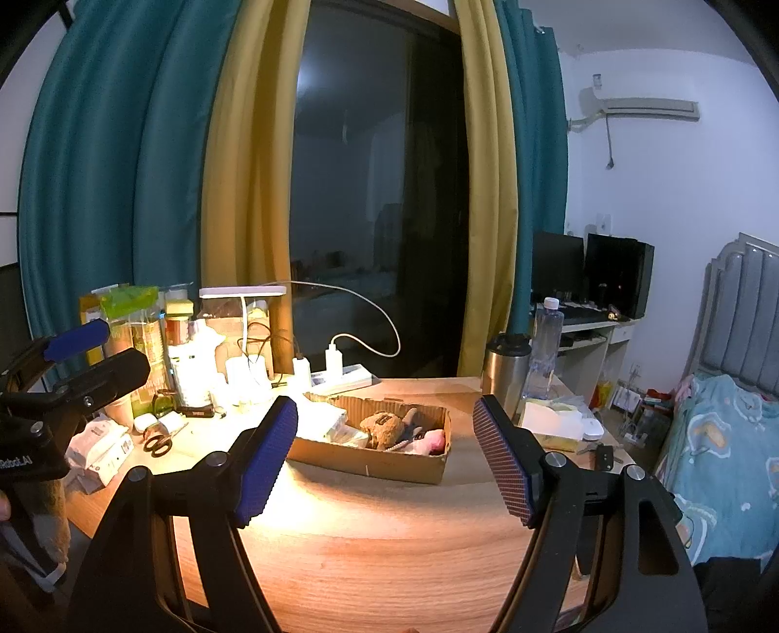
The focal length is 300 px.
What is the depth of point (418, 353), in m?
1.250
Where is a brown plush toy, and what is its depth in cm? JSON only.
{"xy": [385, 427], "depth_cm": 45.0}
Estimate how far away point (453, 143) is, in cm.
112.7
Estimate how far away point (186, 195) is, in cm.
64.5
